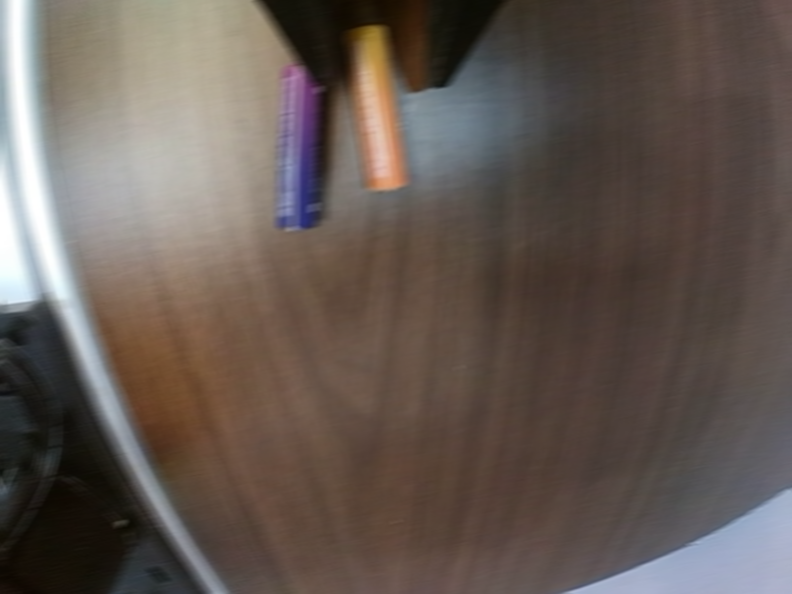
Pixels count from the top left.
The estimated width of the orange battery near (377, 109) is 1.1 cm.
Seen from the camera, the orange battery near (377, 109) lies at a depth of 9.8 cm.
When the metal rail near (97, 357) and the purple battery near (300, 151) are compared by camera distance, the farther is the metal rail.
